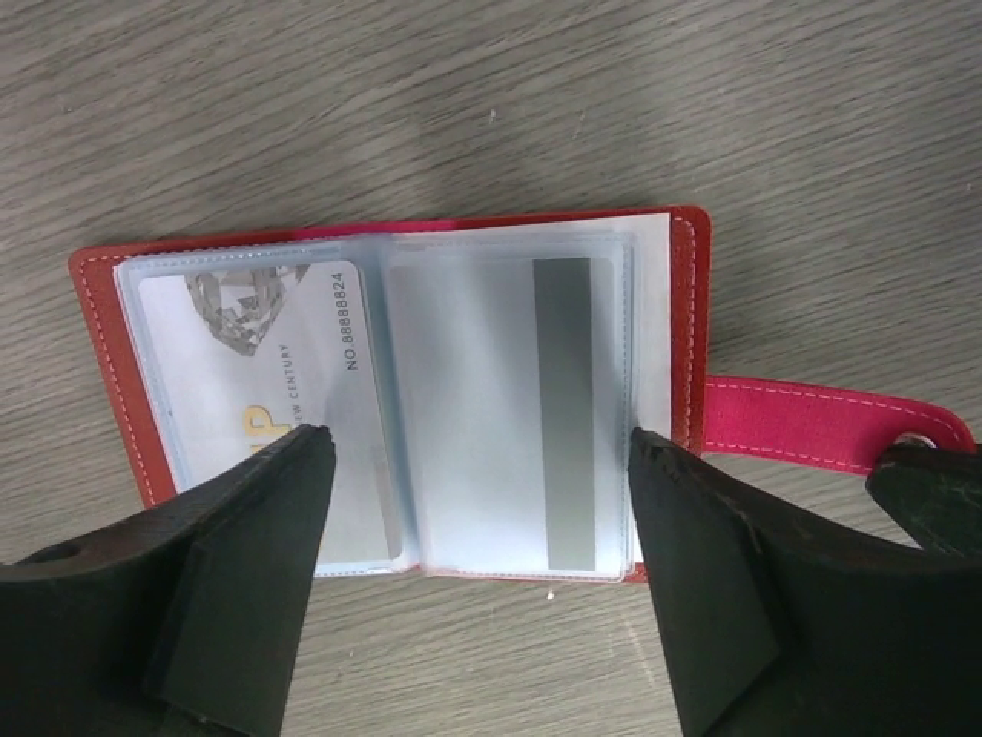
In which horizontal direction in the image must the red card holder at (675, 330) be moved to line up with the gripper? left
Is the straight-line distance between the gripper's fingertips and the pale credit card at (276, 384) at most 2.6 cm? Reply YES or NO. NO
